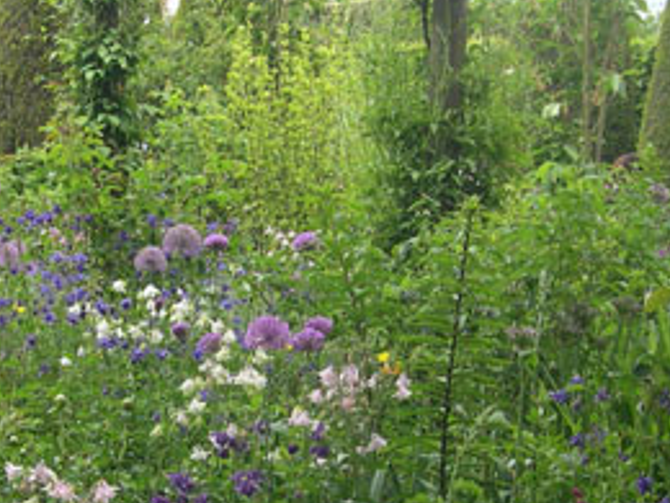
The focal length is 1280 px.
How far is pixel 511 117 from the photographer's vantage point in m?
6.25

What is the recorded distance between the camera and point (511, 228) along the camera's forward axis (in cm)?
414

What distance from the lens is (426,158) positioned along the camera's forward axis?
20.4 ft

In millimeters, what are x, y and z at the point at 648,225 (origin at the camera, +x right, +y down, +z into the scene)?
(1139, -90, 4883)

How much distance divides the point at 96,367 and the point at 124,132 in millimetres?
4629

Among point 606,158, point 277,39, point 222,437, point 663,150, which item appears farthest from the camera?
point 606,158

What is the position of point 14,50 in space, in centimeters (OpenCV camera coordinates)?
(-288, -181, 1137)

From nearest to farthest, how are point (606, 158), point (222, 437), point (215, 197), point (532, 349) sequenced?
point (222, 437), point (532, 349), point (215, 197), point (606, 158)

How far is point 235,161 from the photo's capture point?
6686 mm

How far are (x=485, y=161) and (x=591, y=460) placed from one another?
3485 mm

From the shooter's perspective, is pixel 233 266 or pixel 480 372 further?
pixel 233 266

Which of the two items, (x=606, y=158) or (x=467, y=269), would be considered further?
(x=606, y=158)

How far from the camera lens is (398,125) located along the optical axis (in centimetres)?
621

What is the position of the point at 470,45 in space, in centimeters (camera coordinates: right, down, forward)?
(68, -104, 669)

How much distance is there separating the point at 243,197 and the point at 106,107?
1.58 metres

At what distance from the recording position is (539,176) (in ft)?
17.9

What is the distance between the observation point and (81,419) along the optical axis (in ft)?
11.5

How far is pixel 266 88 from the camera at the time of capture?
803 cm

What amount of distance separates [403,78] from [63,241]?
1.84 metres

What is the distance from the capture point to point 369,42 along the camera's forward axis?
6.66m

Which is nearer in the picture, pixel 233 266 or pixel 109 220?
pixel 233 266

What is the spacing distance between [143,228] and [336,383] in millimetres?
3295

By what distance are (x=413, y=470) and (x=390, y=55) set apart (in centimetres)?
364
